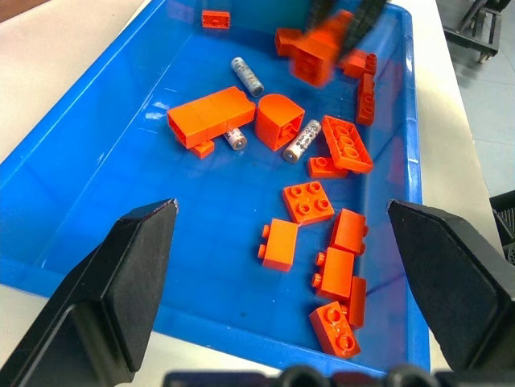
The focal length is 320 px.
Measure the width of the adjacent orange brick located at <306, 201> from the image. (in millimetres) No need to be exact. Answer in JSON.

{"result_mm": 29}

